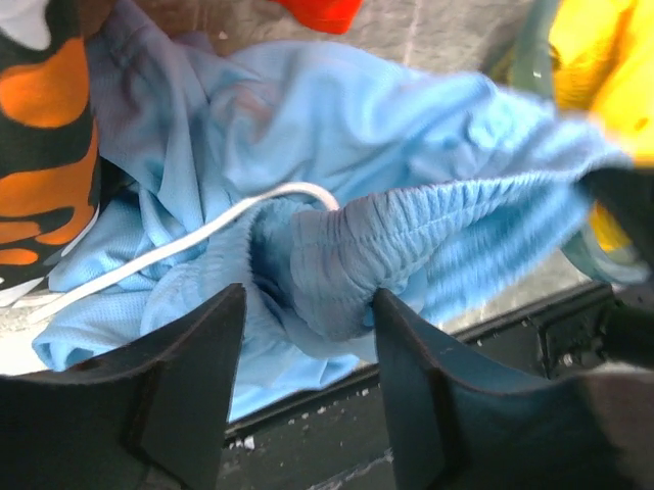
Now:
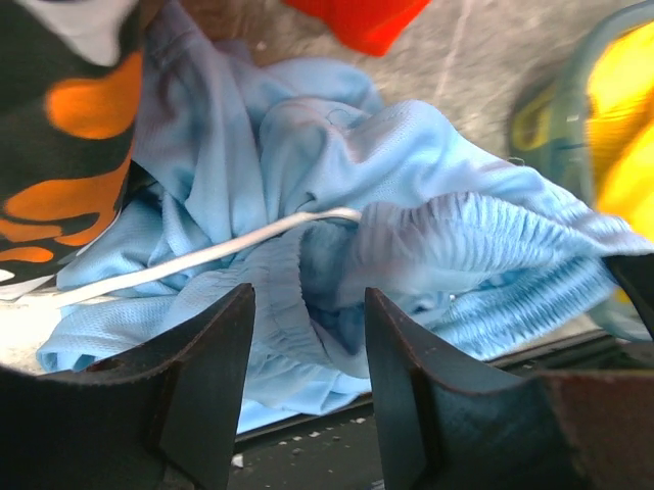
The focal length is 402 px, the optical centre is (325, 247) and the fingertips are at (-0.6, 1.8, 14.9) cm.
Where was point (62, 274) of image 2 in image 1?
[53, 277]
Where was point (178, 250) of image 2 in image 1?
[158, 242]
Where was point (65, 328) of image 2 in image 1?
[62, 326]
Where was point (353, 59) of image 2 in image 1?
[315, 39]
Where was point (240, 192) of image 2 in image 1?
[207, 177]
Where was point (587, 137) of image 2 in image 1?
[556, 91]
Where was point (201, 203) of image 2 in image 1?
[173, 193]
